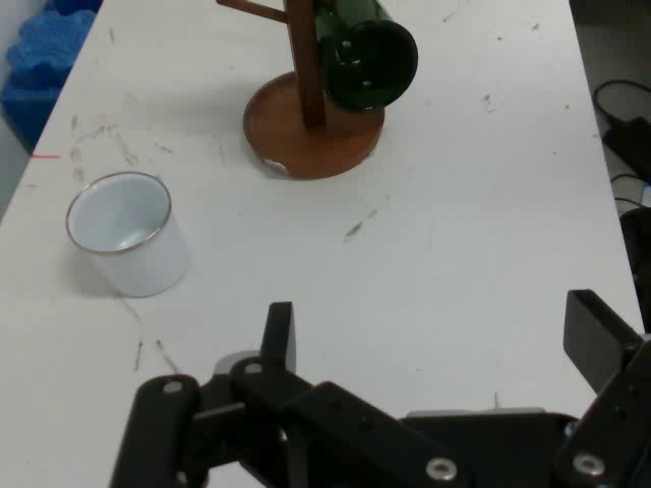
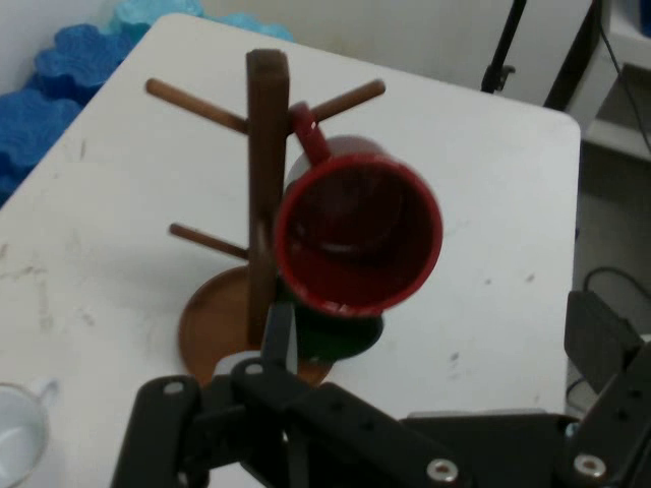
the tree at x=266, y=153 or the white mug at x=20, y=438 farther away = The white mug
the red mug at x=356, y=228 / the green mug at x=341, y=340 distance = 108 millimetres
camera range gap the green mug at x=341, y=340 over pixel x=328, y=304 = 140 millimetres
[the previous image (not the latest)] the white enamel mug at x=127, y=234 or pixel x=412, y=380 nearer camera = Pixel x=412, y=380
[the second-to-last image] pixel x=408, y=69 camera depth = 555 millimetres
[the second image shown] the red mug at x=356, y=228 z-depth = 445 millimetres
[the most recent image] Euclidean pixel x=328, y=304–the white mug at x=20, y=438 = 306 millimetres
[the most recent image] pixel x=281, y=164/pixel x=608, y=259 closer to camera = Pixel x=281, y=164
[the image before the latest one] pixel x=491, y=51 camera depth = 691 millimetres
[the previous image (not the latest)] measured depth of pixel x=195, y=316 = 532 millimetres
